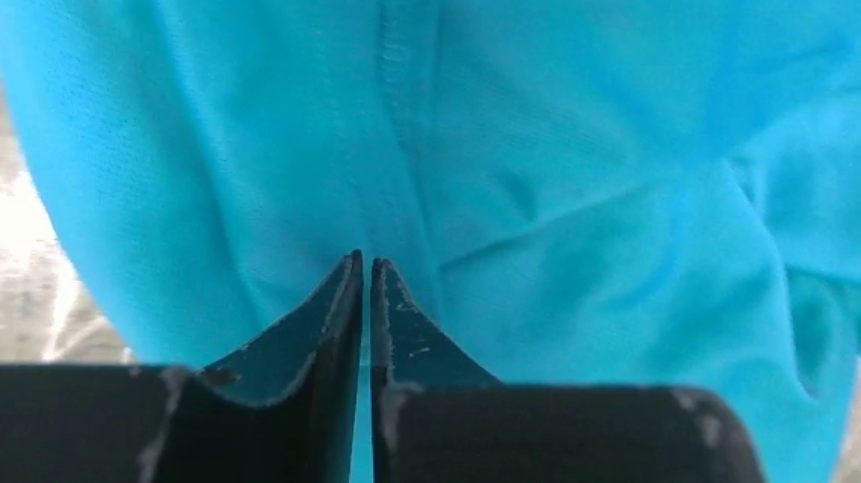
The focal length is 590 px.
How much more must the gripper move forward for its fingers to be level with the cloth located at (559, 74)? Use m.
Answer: ~0.059 m
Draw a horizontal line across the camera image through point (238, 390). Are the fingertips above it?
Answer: yes
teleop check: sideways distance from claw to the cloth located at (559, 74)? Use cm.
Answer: 5.5 cm to the right
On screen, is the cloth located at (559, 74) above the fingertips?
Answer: yes
